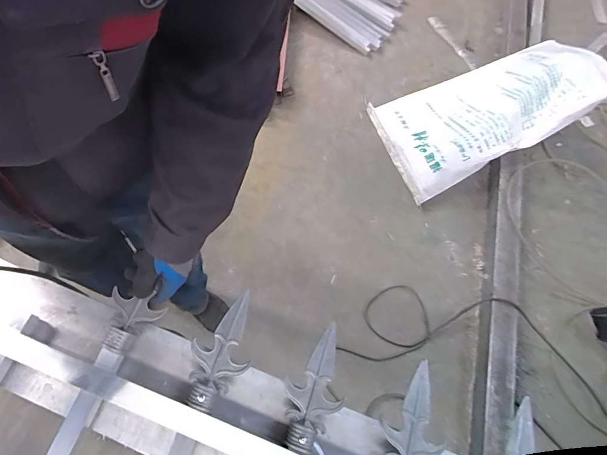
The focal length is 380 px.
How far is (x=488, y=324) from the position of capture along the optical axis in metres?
1.21

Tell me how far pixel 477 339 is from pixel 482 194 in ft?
1.54

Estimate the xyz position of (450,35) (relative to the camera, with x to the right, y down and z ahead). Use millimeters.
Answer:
(574, -766, 1589)

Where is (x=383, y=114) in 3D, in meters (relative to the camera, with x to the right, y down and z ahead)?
(0.286, -0.421, 1.448)

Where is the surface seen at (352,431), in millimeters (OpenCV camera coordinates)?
(61, 268, 510)

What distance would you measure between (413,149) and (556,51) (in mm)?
514

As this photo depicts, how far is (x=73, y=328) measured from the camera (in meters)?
0.50

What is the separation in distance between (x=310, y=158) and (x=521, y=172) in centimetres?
70.3

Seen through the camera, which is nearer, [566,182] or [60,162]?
[60,162]

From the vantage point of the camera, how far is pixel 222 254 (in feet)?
4.06

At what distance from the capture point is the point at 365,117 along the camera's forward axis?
1480mm

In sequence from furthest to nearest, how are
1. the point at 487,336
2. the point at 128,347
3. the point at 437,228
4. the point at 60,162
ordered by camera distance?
the point at 437,228 → the point at 487,336 → the point at 128,347 → the point at 60,162

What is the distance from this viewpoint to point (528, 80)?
1.32m

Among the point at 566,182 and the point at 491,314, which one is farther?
the point at 566,182

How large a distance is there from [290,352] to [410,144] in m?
0.81

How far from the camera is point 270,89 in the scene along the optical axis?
0.40 meters

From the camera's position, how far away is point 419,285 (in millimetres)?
1313

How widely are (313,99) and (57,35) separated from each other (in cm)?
147.9

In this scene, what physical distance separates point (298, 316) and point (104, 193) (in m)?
0.88

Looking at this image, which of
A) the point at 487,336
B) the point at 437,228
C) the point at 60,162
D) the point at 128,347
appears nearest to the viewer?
the point at 60,162

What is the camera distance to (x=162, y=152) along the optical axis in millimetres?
407

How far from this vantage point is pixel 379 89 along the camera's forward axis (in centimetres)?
156.8

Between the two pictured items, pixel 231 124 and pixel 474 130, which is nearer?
pixel 231 124
